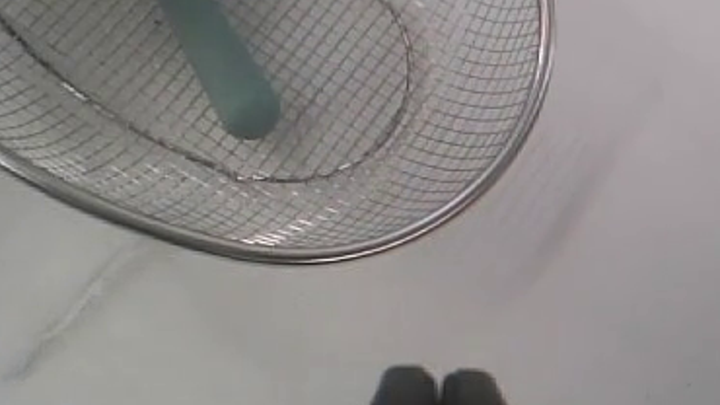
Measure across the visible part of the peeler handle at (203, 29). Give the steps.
Actual size ≈ 2.0 cm
Edges: (181, 43), (223, 17)
Size in pixels = √((223 - 181)² + (43 - 17)²) = 49 px
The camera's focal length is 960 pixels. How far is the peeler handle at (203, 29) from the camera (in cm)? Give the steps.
Distance = focal length · actual size / size in pixels = 960 · 2.0 / 49 = 39.2 cm
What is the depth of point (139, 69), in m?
0.405
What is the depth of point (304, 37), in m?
0.417
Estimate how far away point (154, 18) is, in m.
0.412
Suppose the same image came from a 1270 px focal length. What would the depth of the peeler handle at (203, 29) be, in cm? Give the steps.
Distance = focal length · actual size / size in pixels = 1270 · 2.0 / 49 = 51.8 cm
